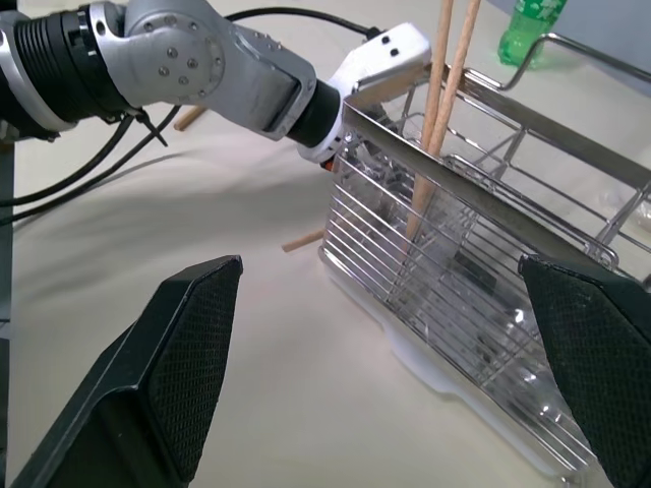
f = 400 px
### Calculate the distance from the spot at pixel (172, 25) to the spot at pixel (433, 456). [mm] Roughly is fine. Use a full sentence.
A straight line from the spot at pixel (172, 25) to the spot at pixel (433, 456) would be 280 mm long.

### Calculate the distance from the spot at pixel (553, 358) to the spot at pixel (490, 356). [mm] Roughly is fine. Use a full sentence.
A straight line from the spot at pixel (553, 358) to the spot at pixel (490, 356) would be 152 mm long.

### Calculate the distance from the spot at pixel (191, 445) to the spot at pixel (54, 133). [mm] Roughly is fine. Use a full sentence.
A straight line from the spot at pixel (191, 445) to the spot at pixel (54, 133) would be 236 mm long.

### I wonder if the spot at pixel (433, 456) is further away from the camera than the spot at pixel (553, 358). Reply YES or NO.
YES

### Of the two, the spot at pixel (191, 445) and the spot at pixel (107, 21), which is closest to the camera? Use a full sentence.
In the depth comparison of the spot at pixel (191, 445) and the spot at pixel (107, 21), the closer one is the spot at pixel (191, 445).

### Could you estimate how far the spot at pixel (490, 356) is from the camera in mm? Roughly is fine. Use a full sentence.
Measured from the camera, the spot at pixel (490, 356) is 226 mm away.

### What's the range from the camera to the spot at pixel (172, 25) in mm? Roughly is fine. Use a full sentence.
From the viewpoint of this photo, the spot at pixel (172, 25) is 205 mm away.

